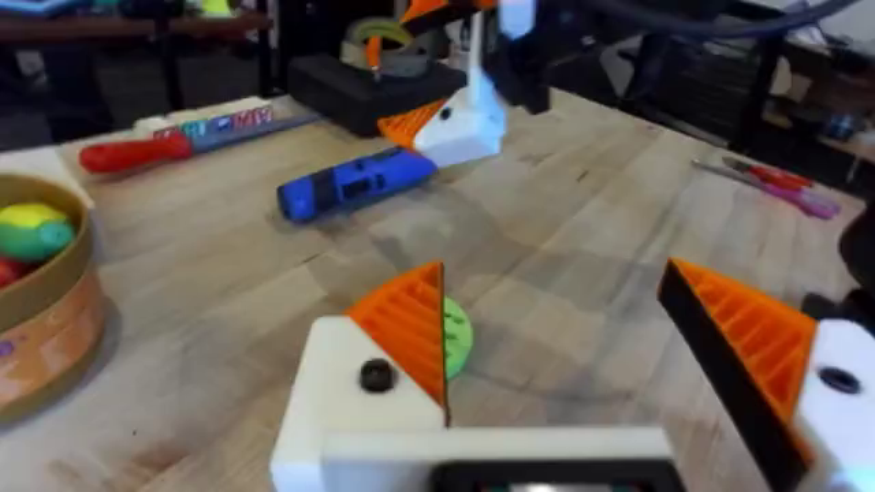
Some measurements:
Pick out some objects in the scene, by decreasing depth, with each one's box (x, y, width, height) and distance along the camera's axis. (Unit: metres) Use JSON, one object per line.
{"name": "red handled tool", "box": [723, 157, 90, 34], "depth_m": 0.757}
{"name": "tape roll", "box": [340, 18, 89, 60], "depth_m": 0.694}
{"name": "black box", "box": [288, 55, 178, 82], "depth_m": 0.635}
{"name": "red handled tool", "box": [79, 113, 241, 61], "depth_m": 0.473}
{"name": "green round disc", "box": [443, 297, 30, 83], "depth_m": 0.372}
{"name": "yellow toy", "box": [0, 202, 68, 26], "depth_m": 0.262}
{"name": "green toy", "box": [0, 202, 75, 60], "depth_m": 0.256}
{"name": "round wooden box", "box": [0, 174, 105, 250], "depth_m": 0.255}

